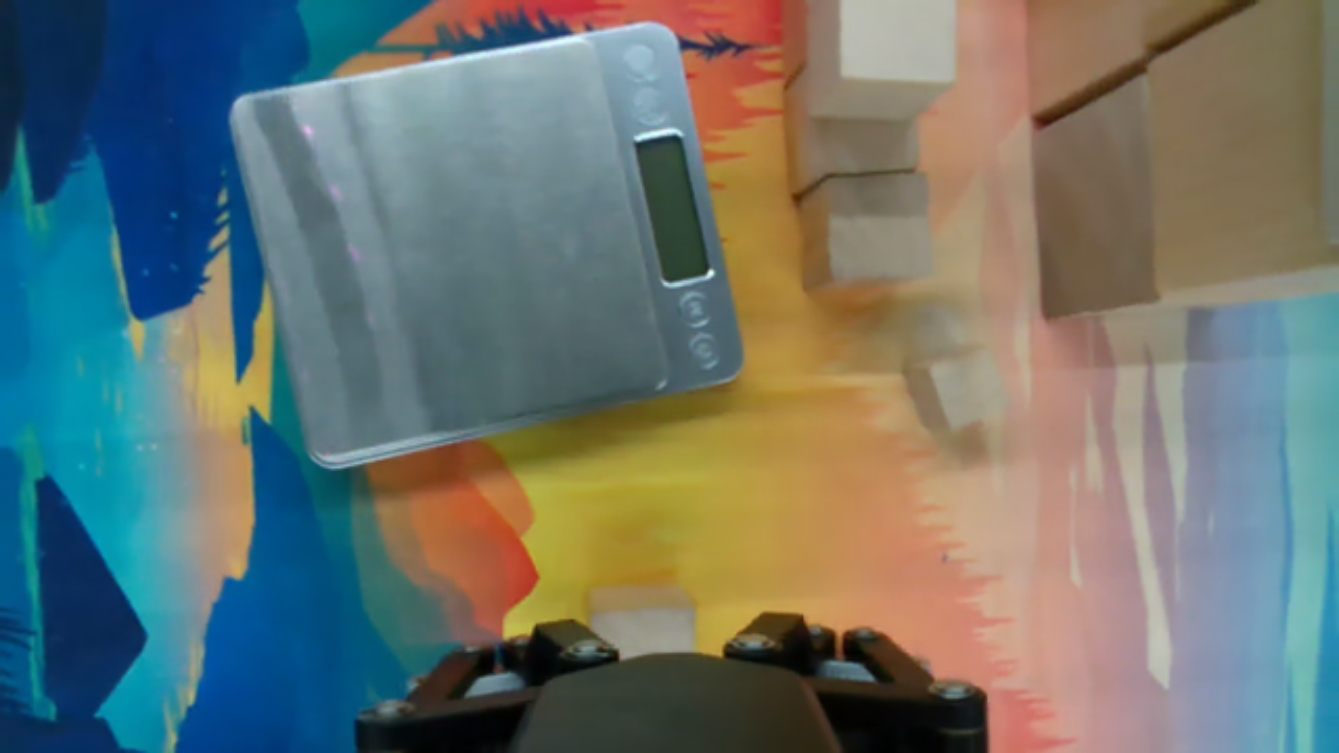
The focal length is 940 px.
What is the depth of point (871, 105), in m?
0.252
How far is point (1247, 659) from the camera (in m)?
0.315
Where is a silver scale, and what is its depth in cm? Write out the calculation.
Location: (475, 185)
Endpoints: (273, 286), (708, 190)
Apparent size = √((708 − 273)² + (286 − 190)²) = 445 px
Real size ≈ 12.6 cm
Distance from the camera = focal length × real size / apparent size = 940 × 12.6 / 445 = 26.6 cm
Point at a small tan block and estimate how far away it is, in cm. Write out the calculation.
Location: (955, 385)
Endpoints: (914, 403), (998, 375)
Apparent size = √((998 − 914)² + (403 − 375)²) = 89 px
Real size ≈ 2.6 cm
Distance from the camera = focal length × real size / apparent size = 940 × 2.6 / 89 = 27.5 cm
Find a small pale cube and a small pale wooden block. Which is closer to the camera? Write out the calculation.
Small pale cube: at (881, 70), depth ≈ 23.5 cm
Small pale wooden block: at (867, 210), depth ≈ 26.7 cm
Depths: 23.5 < 26.7
Answer: small pale cube
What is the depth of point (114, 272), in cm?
26.8
